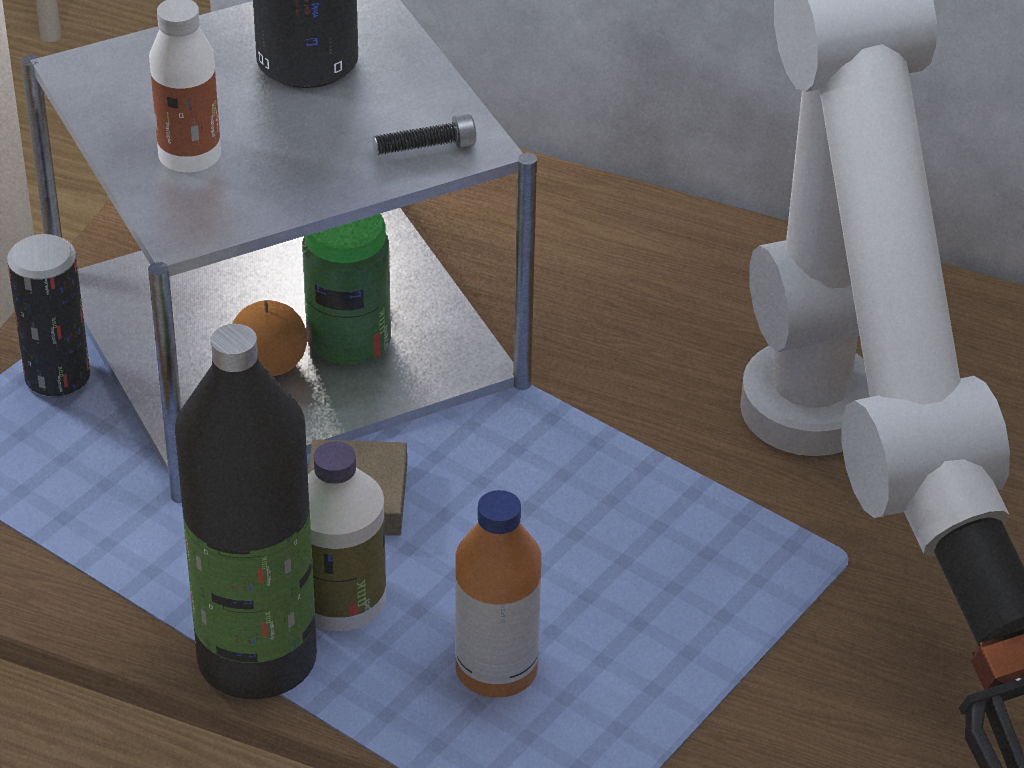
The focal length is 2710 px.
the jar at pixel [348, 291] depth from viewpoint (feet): 7.0
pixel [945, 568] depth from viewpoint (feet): 6.1
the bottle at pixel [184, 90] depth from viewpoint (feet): 6.5
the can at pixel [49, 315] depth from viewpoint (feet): 7.0
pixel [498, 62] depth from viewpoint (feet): 7.9
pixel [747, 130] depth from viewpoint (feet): 7.7
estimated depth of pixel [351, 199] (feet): 6.6
